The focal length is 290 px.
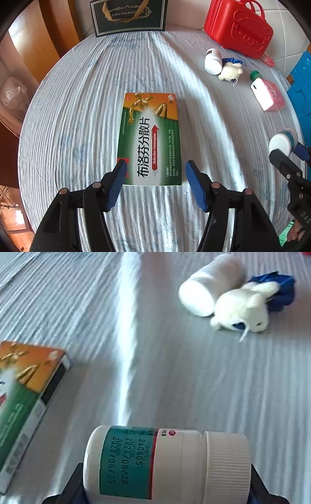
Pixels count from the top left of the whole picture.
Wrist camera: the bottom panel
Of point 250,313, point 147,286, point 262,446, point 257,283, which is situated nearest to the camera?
point 262,446

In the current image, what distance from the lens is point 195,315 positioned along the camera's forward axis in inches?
12.36

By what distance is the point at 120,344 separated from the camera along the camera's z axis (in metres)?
0.293

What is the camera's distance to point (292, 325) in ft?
0.982

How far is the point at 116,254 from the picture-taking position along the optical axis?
416mm

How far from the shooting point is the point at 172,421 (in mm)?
235

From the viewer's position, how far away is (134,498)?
95mm

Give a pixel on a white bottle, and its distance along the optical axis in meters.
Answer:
(209,284), 0.281 meters

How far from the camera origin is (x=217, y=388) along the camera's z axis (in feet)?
0.829

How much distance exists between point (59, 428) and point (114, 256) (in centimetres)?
28.9

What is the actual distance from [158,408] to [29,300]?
0.247 m

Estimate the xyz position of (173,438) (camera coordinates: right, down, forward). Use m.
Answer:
(0.006, 0.022, 0.104)

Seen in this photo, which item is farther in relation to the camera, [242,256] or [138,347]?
[242,256]

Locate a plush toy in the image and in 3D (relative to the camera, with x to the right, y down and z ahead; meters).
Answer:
(243, 306), at (0.080, -0.067, 0.256)

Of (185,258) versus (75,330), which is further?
(185,258)

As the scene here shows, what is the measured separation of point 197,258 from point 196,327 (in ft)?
0.502

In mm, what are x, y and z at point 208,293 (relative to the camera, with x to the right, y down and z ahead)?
(52, -85, 281)

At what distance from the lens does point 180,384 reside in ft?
0.845

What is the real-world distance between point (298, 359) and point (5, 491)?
0.293 m

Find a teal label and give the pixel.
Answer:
(128, 462)
